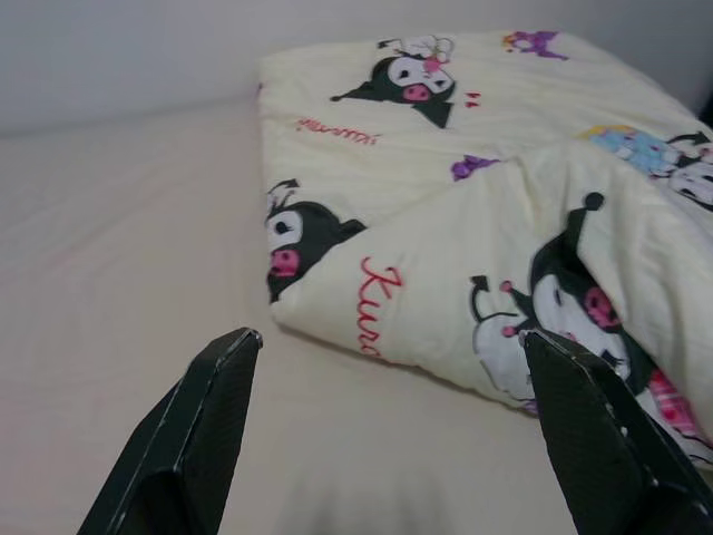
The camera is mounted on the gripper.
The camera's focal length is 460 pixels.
Along the viewing direction, how far away is pixel (323, 243)? Use centimetres. Round it. Answer in JSON.
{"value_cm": 56}
Measure how much further back pixel (391, 74) is relative to pixel (133, 480). Use centimetres. Round it. Answer in JSON.
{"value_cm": 77}
How much farther off is pixel (60, 115) than pixel (653, 215)? Use centimetres. Round it. Answer in JSON.
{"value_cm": 50}
Please verify whether the lens is less than 40 centimeters from pixel (431, 174). Answer in JSON.
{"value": false}
If I'm looking through this camera, how far away is pixel (656, 439)? Use centimetres. Round it. Answer in JSON.
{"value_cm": 7}
